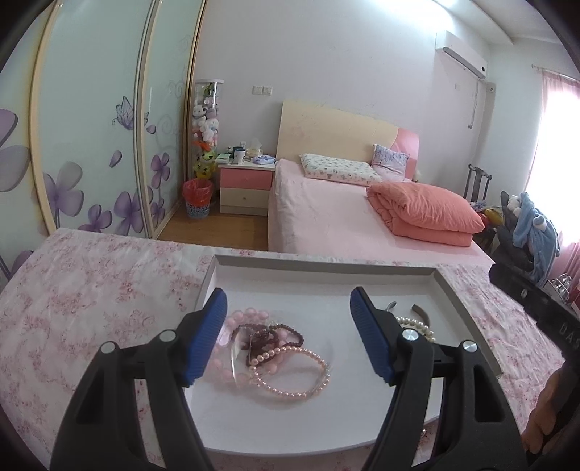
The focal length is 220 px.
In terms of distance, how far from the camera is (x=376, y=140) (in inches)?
76.57

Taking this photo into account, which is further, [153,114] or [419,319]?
[153,114]

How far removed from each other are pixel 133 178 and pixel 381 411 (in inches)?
59.57

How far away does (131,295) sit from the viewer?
8.36 inches

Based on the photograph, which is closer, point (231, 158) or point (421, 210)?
point (421, 210)

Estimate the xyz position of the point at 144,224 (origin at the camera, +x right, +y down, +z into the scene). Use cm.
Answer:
(-101.4, -8.3, 132.4)

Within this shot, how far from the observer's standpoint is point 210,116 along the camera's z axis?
5.302 ft

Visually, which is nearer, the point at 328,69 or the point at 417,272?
the point at 417,272

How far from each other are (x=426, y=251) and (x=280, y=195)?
93.5 centimetres

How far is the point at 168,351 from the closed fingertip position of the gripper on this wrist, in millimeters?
80

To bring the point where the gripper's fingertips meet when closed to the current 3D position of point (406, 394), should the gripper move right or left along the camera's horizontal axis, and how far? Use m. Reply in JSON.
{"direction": "right", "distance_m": 0.034}

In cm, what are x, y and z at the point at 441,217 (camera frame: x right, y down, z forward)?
(83.8, -10.5, 101.7)

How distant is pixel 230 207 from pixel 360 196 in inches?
43.10

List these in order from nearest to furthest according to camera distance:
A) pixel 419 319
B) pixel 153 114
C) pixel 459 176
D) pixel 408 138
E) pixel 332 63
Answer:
pixel 419 319
pixel 153 114
pixel 332 63
pixel 408 138
pixel 459 176

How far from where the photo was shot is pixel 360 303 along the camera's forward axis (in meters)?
0.101

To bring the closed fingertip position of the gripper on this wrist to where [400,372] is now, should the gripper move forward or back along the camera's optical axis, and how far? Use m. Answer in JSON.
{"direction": "back", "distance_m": 0.072}

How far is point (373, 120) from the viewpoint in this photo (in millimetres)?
1855

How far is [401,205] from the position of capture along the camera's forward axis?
1080 mm

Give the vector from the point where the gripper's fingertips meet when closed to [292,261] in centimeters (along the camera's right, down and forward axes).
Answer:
(0.4, -0.4, 13.8)

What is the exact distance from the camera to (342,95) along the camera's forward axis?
1.773m

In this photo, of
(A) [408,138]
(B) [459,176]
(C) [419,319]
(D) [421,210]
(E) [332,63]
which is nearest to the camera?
(C) [419,319]

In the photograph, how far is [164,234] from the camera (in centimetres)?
153.2

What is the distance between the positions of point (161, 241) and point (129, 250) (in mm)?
56

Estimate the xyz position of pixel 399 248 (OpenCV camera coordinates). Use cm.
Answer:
(54.6, 6.0, 100.9)

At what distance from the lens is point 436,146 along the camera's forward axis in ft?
6.784

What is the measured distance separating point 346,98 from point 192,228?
1828mm

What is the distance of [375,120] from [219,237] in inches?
70.73
